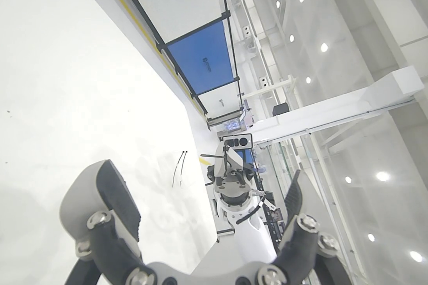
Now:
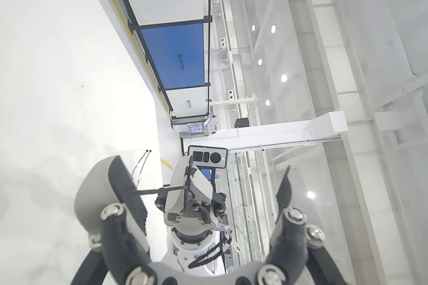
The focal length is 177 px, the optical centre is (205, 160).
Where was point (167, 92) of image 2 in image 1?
[199, 96]
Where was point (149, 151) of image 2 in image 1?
[185, 152]
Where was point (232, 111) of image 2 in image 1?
[268, 99]
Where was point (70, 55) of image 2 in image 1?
[117, 90]
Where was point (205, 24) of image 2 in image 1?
[224, 20]
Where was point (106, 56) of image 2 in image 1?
[141, 82]
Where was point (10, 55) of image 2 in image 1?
[83, 101]
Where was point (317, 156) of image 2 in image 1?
[384, 128]
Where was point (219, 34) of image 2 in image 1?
[242, 23]
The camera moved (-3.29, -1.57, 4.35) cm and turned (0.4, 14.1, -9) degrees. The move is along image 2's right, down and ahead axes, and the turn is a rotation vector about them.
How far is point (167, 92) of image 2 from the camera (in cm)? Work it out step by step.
Match in image 1: (199, 96)
Lens distortion: small
With the camera's turn undone = (199, 96) rotated by (-0.4, -14.1, 9) degrees = (165, 92)
Shift in x = 165 - 167 = -2 px, too small to triangulate
Depth by eye ≈ 329.9 cm
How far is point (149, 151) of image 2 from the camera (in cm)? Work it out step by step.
Match in image 1: (185, 152)
Lens distortion: small
With the camera's turn undone = (185, 152) rotated by (-0.4, -14.1, 9) degrees = (140, 146)
Shift in x = 140 - 149 = -9 px, too small to triangulate
Depth by eye ≈ 56.0 cm
